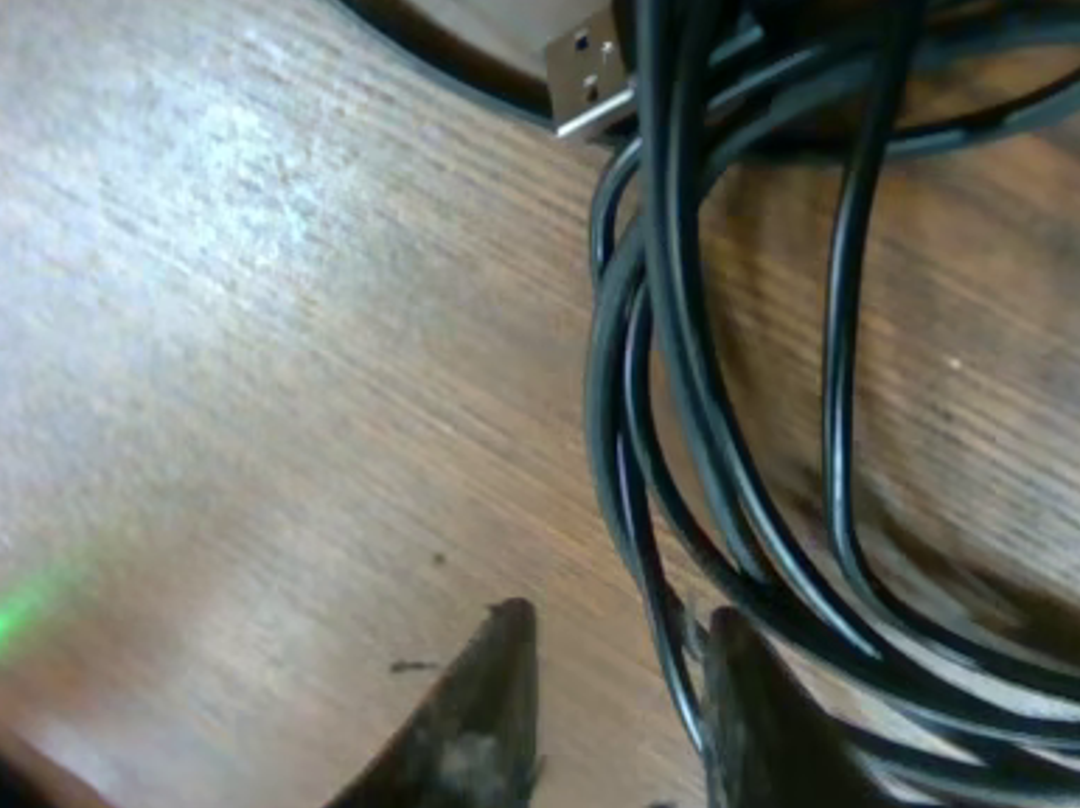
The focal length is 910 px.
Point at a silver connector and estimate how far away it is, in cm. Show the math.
Location: (584, 54)
Edge pixels: (581, 24), (597, 129)
Size in pixels = √((597 - 581)² + (129 - 24)²) = 106 px
True size ≈ 1.3 cm
Depth = focal length × true size / size in pixels = 910 × 1.3 / 106 = 11.2 cm
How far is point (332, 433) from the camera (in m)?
0.165
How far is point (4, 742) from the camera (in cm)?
29.3
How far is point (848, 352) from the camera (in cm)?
10.9
